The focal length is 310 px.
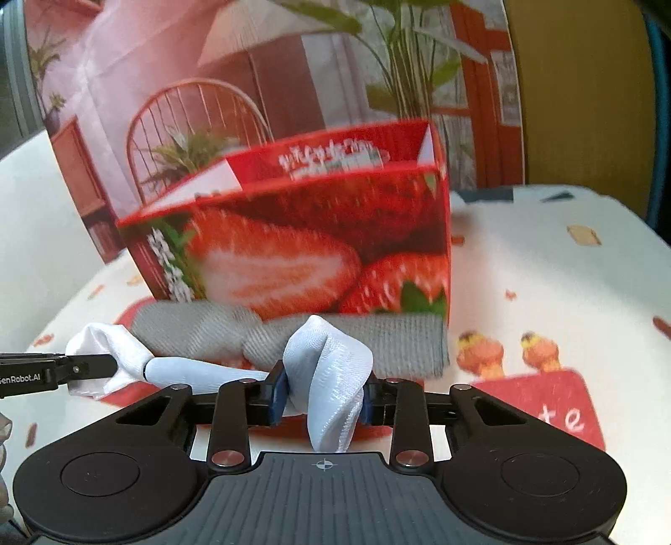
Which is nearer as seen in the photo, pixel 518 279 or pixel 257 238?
pixel 257 238

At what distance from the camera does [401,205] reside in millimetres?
173

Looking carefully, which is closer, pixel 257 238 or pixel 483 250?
pixel 257 238

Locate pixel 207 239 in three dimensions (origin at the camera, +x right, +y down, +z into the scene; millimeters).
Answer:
(-91, -43, 237)

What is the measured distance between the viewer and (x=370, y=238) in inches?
7.64

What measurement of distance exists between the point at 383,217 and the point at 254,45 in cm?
53.5

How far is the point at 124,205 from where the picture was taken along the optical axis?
0.737 metres

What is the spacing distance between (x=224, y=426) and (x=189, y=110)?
699 mm

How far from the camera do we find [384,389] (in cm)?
9.7

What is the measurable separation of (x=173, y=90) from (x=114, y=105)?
0.654 ft

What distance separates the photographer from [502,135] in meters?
0.466

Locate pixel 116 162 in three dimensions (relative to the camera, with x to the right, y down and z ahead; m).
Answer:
(-0.549, -0.349, 0.655)

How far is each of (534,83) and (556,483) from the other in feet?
2.076

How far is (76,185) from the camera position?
2.324 ft

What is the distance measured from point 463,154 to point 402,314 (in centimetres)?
45.5

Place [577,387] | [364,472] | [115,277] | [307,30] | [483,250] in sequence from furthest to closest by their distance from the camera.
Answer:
[115,277] → [307,30] → [483,250] → [577,387] → [364,472]

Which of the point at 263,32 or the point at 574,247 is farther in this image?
the point at 263,32

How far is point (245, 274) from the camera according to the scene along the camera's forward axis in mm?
248

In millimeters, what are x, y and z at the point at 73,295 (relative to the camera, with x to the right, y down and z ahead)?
(-990, 10, 959)

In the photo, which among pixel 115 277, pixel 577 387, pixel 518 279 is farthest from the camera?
pixel 115 277

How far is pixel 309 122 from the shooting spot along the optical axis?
547 mm

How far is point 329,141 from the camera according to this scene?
14.64 inches

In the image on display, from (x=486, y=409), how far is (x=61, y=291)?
136.1cm
